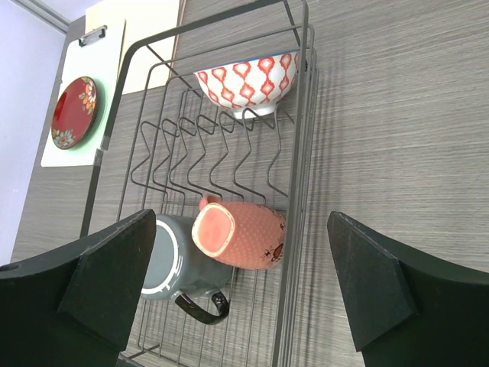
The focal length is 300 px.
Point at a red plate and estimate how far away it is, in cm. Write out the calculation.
Position in the image: (75, 111)
Endpoints: (57, 147), (92, 78)
Size in pixels = sqrt((92 - 57)**2 + (147 - 78)**2) = 77 px
Actual size ~ 15.7 cm
Distance = focal length * actual size / size in pixels = 300 * 15.7 / 77 = 61.2 cm
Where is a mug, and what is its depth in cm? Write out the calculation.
Position in the image: (238, 233)
Endpoints: (233, 265), (244, 202)
Size in pixels = sqrt((244 - 233)**2 + (265 - 202)**2) = 64 px
Actual size ~ 5.8 cm
Distance = focal length * actual size / size in pixels = 300 * 5.8 / 64 = 27.2 cm
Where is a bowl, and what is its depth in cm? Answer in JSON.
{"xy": [255, 83], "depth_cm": 28.5}
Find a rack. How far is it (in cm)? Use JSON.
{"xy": [192, 151], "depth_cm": 44.3}
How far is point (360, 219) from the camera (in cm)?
30.4
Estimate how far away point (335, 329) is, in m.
0.29
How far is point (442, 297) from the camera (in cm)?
6.3
